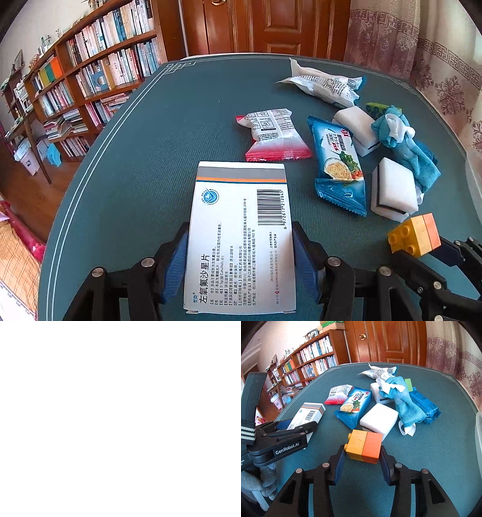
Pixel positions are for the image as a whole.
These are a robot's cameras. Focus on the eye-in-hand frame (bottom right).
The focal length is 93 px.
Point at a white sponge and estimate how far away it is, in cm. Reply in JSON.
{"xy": [379, 417], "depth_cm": 14.0}
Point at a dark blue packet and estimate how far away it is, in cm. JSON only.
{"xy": [424, 405], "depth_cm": 14.6}
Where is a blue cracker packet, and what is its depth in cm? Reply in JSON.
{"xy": [355, 405], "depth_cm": 17.8}
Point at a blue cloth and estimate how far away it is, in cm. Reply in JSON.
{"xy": [405, 402], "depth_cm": 13.7}
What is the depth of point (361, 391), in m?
0.207
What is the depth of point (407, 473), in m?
0.063
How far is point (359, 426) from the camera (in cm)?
16.9
